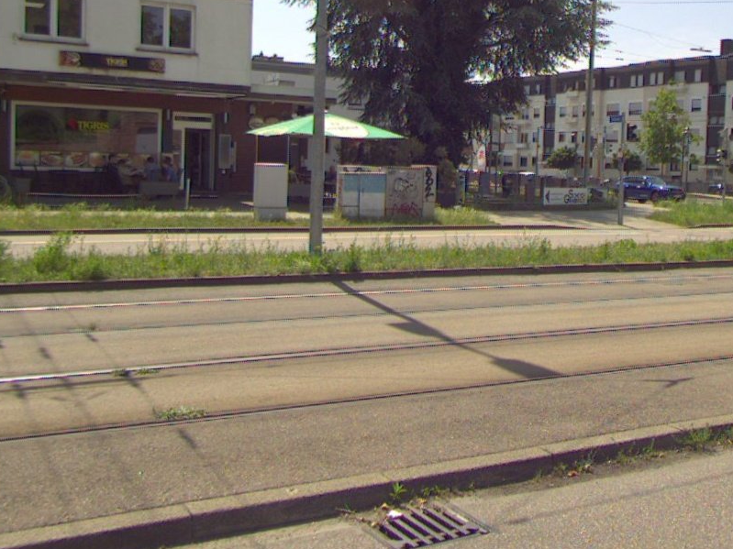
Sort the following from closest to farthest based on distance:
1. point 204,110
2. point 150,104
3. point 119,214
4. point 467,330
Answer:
point 467,330 → point 119,214 → point 150,104 → point 204,110

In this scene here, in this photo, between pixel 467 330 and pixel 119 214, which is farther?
pixel 119 214

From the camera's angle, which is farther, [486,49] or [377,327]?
[486,49]

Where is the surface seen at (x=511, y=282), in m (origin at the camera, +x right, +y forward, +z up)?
(1.87, 11.54, -0.10)

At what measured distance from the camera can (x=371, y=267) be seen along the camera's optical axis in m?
12.0

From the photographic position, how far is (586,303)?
392 inches

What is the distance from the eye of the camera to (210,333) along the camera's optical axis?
25.8ft

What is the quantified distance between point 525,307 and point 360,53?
1191 inches

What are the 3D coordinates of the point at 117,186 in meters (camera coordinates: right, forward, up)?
(-7.85, 29.06, 2.71)

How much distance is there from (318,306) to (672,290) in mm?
4702

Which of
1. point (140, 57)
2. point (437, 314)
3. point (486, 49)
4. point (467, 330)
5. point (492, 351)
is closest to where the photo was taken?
point (492, 351)

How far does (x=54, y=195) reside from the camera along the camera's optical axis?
81.4ft

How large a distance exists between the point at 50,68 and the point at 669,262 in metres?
19.2

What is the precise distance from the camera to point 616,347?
760cm

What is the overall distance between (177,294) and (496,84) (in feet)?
116

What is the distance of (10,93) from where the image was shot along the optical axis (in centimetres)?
2776

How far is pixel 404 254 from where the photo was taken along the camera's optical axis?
41.4 ft

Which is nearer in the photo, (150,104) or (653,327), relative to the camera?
(653,327)

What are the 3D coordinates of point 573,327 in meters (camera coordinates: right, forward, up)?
(1.98, 8.53, -0.49)

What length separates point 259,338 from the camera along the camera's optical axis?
305 inches

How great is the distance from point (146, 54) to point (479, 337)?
2195cm

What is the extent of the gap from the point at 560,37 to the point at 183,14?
1693 cm

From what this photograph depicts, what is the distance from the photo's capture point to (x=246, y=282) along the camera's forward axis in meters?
10.9
